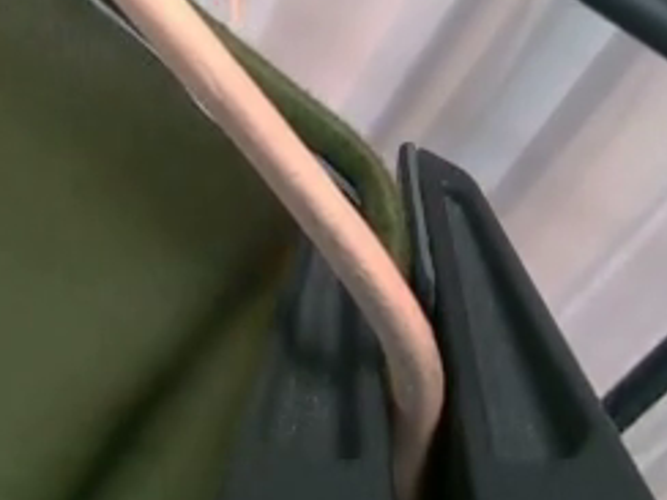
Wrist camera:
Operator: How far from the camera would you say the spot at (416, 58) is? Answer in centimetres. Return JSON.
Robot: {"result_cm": 106.9}
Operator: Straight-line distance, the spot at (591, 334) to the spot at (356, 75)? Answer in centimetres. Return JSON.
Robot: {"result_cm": 47.8}
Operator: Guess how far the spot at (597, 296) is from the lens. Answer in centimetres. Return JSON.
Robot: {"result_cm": 118.6}
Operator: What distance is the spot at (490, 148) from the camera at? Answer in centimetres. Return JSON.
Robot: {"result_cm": 108.8}
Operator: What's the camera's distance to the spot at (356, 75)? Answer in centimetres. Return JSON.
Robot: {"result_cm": 112.2}
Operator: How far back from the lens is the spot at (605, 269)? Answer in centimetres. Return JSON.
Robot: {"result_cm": 116.0}
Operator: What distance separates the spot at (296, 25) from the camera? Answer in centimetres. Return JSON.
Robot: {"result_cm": 110.7}
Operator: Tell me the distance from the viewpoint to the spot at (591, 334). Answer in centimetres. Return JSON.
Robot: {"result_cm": 121.6}
